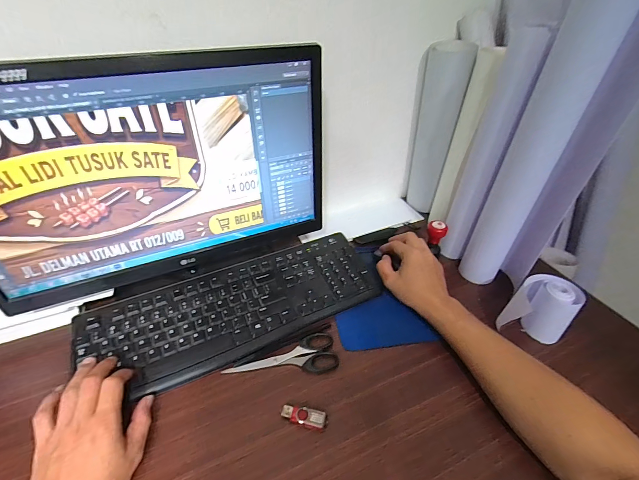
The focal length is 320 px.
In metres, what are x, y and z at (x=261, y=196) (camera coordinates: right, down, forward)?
(-0.085, -0.063, 0.466)

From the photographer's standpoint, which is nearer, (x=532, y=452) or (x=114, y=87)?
(x=114, y=87)

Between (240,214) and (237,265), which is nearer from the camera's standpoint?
(240,214)

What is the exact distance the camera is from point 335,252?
56.9 centimetres

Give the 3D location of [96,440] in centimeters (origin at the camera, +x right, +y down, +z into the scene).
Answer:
(-21.9, 19.6, 31.3)

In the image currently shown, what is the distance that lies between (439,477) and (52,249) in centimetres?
51.5

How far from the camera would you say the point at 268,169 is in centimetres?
44.6

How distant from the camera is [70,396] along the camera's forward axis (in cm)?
33.8

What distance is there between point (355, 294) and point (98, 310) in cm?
37.8

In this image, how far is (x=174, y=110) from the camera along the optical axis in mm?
358

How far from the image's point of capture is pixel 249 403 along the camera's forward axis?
0.398 m

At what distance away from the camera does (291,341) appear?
45.7 cm

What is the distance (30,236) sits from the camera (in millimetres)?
364

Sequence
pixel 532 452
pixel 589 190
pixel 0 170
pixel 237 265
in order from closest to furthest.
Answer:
pixel 0 170
pixel 532 452
pixel 237 265
pixel 589 190

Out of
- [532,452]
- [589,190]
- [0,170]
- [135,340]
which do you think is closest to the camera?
[0,170]

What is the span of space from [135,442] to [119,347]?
130 millimetres

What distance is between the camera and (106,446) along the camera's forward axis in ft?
1.038

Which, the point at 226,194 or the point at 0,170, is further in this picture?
the point at 226,194

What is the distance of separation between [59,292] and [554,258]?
0.820 metres

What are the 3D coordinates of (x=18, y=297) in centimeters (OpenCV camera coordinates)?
(-37.1, 7.1, 39.3)

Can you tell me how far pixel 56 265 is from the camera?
39.5 cm

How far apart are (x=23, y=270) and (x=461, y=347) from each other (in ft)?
1.829

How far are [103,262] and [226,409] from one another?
0.809 ft
